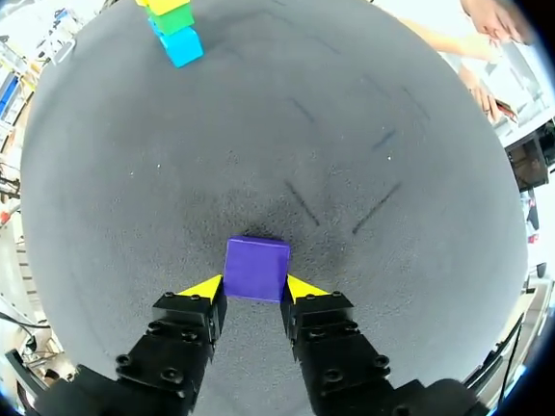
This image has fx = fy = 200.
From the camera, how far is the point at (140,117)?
I'd estimate 13.4 centimeters.
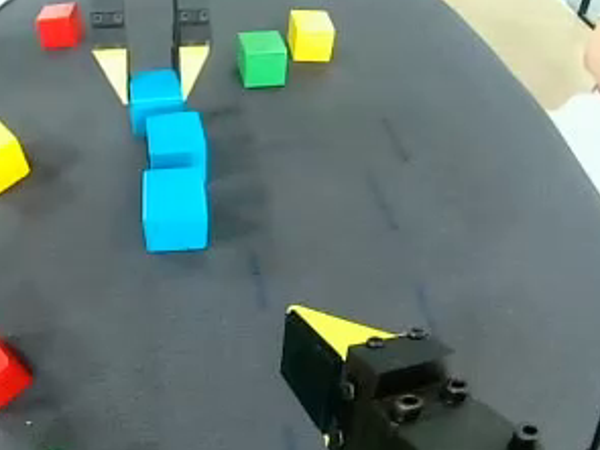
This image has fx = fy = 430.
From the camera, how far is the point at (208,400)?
I'd estimate 17.3 centimeters.
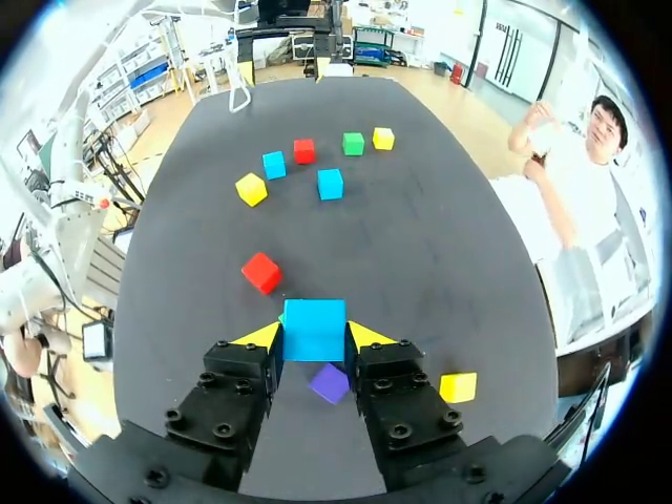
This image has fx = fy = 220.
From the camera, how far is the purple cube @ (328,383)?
I'd estimate 16.7 centimeters.
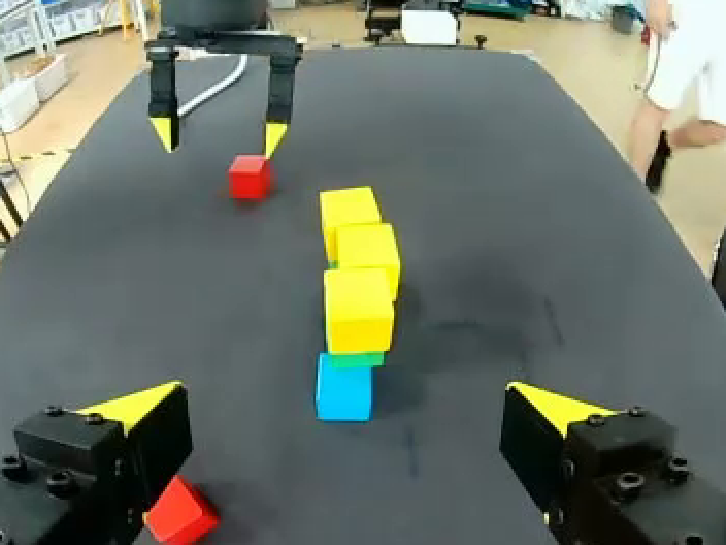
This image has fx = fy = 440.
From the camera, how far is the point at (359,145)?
I'd estimate 44.5 centimeters.
